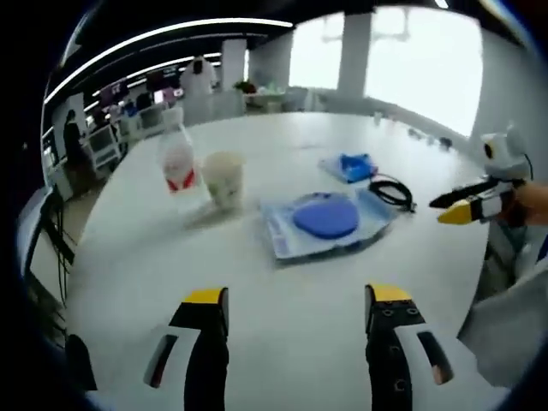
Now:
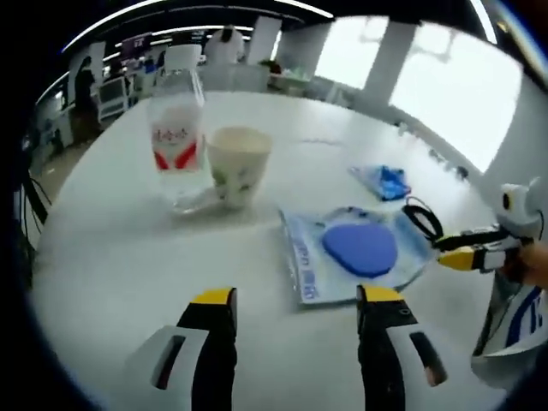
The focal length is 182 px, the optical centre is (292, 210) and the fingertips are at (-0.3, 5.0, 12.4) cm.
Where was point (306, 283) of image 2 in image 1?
[279, 246]
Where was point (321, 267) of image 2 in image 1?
[292, 235]
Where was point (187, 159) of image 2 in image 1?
[190, 181]
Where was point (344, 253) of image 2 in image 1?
[311, 224]
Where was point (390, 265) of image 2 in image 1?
[353, 228]
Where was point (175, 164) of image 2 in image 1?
[183, 186]
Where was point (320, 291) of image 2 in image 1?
[291, 250]
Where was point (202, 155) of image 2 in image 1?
[198, 176]
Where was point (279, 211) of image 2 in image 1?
[258, 204]
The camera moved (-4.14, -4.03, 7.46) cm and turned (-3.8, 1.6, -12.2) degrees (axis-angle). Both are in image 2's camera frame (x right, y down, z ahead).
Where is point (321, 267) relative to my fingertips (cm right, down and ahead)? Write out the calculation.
Match in image 1: (292, 235)
Lens distortion: small
Corrected for the turn = (292, 235) rotated by (3.8, -1.6, 12.2) degrees = (283, 222)
Shift in y = 222 - 267 = -45 px
Pixels from centre = 222 - 210 = 12 px
Depth = (focal length × move down - pixels from centre × move ahead) / shift = (182 × (-4.03) - 12 × 7.46) / (-45) = (-733.46 - 89.52) / (-45) = -822.98 / (-45) = 18.3 cm
Right of the camera ≈ 3.1 cm
Down from the camera ≈ 6.0 cm
From the fingertips = (right, down, depth) - fingertips = (3.1, 6.0, 18.3) - (-0.3, 5.0, 12.4) = (3.4, 1.0, 5.9) cm
Would the fingertips close on that exact spot? no
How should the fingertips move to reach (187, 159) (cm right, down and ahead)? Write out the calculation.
Match in image 1: (190, 181)
Lens distortion: too large to triangulate
Depth ≈ 13.9 cm
Right of the camera ≈ -9.4 cm
Down from the camera ≈ -4.6 cm
From the fingertips = (right, down, depth) - fingertips = (-9.4, -4.6, 13.9) - (-0.3, 5.0, 12.4) = (-9.1, -9.6, 1.5) cm
Would the fingertips close on that exact spot? no
